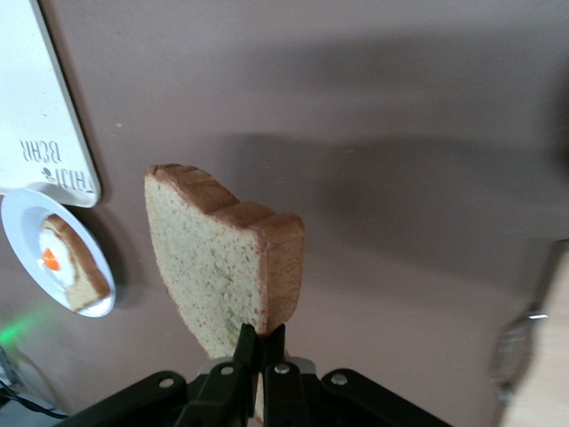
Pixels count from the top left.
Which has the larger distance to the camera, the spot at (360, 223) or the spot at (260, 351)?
spot at (360, 223)

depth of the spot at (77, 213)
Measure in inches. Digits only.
19.0

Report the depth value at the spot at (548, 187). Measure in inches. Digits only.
9.3

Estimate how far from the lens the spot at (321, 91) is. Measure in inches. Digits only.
10.7

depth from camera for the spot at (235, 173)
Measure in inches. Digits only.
13.4

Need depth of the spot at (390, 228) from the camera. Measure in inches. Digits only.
11.8

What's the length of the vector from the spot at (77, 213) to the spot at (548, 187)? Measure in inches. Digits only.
21.2

